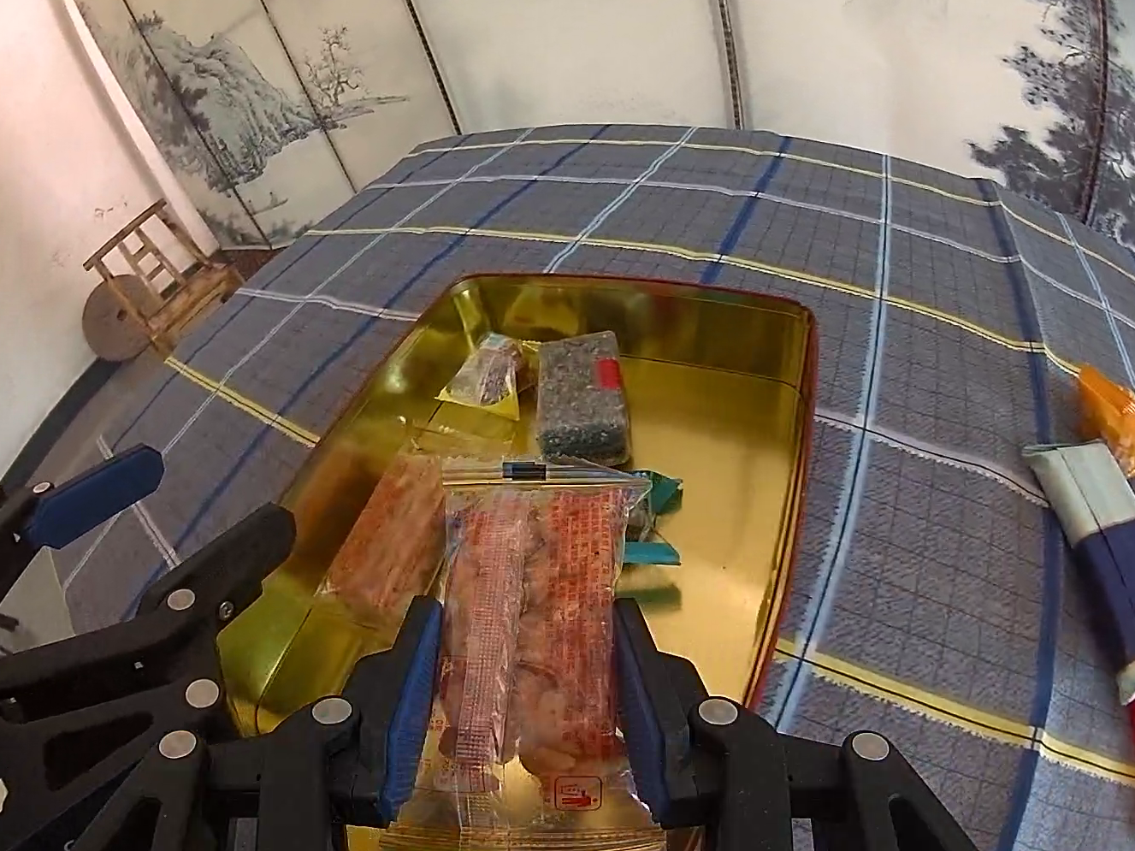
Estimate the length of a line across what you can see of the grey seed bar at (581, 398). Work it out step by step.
Physical span ~ 3.5 cm
Endpoints: (536, 401), (624, 397)
Apparent span = sqrt((624 - 536)**2 + (401 - 397)**2) = 88 px
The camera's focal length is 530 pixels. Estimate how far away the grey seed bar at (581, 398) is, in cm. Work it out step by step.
Distance from the camera = focal length * physical span / apparent span = 530 * 3.5 / 88 = 21.1 cm
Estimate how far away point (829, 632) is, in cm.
15.0
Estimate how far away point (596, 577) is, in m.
0.114
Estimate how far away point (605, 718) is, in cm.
9.2
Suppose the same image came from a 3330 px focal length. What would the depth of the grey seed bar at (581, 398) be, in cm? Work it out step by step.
Distance from the camera = focal length * physical span / apparent span = 3330 * 3.5 / 88 = 132.4 cm
